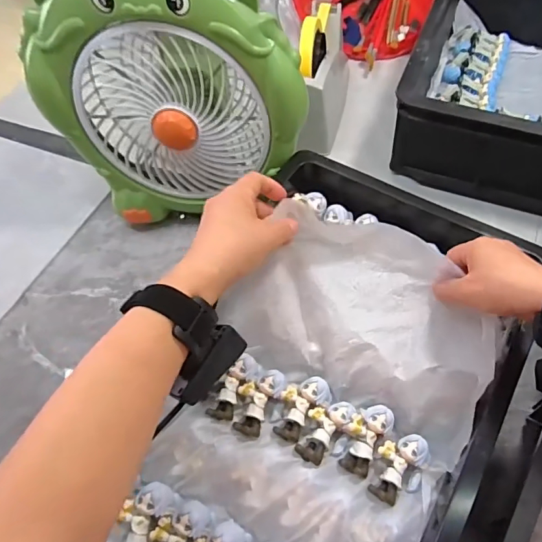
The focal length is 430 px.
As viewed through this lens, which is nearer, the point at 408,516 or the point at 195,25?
the point at 408,516

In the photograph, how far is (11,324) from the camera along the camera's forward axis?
0.547 meters

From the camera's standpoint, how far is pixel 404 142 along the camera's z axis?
1.835 ft

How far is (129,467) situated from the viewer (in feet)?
0.927

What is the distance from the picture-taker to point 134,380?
292mm

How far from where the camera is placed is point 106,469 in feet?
0.867

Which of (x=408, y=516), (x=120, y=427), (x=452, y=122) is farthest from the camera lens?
(x=452, y=122)

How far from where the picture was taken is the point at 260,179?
413mm

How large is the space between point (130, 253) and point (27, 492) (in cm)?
36.6

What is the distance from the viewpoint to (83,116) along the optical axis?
0.495 meters

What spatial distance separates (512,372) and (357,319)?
14.7 cm

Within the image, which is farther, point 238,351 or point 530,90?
point 530,90

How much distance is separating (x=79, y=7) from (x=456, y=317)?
0.409m

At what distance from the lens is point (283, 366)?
421mm

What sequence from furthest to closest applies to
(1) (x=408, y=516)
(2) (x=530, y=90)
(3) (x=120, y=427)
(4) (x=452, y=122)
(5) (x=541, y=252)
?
1. (2) (x=530, y=90)
2. (4) (x=452, y=122)
3. (5) (x=541, y=252)
4. (1) (x=408, y=516)
5. (3) (x=120, y=427)

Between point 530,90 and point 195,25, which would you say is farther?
point 530,90

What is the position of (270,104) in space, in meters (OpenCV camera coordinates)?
(0.006, -0.160, 0.462)

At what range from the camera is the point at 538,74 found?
0.678 metres

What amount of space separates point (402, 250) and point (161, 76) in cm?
31.5

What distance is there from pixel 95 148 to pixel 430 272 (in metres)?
0.369

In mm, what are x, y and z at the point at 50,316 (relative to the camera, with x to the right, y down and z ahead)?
(-235, 57, 539)

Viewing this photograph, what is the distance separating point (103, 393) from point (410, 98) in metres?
0.451

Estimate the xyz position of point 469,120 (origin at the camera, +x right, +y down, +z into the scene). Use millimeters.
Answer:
(237, -175, 500)
